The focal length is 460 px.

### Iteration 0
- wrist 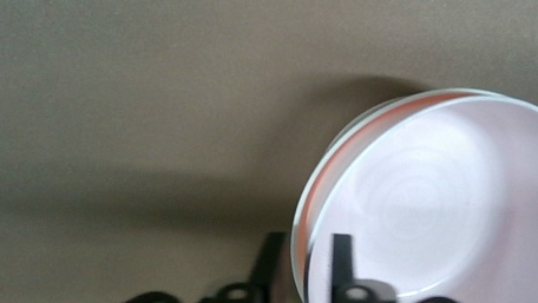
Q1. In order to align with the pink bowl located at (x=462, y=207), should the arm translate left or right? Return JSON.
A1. {"value": "right"}


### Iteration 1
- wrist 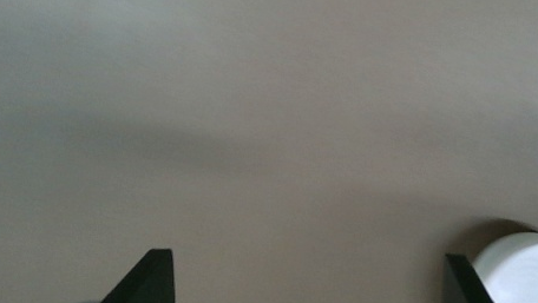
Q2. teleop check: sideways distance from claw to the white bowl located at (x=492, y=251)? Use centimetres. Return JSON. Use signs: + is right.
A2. {"right_cm": 13.2}

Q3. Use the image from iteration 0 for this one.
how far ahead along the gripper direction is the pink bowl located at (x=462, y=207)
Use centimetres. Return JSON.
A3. {"value_cm": 3.0}

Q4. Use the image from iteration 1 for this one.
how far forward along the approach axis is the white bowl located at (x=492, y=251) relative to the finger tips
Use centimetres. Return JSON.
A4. {"value_cm": 18.9}

